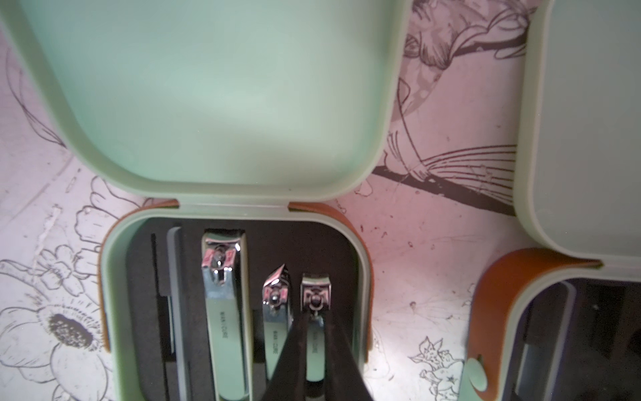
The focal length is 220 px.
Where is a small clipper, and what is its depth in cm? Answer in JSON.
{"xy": [221, 245], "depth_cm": 9.1}
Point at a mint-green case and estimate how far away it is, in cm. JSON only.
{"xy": [223, 106], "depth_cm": 7.2}
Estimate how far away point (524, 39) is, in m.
0.10
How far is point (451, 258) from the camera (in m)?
0.11
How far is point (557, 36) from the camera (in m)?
0.09
